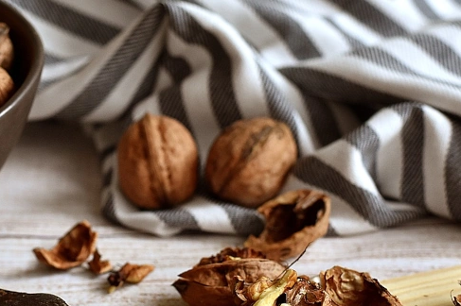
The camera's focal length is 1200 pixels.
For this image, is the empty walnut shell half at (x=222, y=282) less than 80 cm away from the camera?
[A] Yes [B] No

A

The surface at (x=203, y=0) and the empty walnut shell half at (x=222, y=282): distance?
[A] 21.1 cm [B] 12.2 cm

A

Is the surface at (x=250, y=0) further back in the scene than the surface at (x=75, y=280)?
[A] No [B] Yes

B

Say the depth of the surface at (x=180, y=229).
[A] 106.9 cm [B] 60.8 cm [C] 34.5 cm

B

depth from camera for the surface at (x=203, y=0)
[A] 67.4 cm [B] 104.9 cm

A

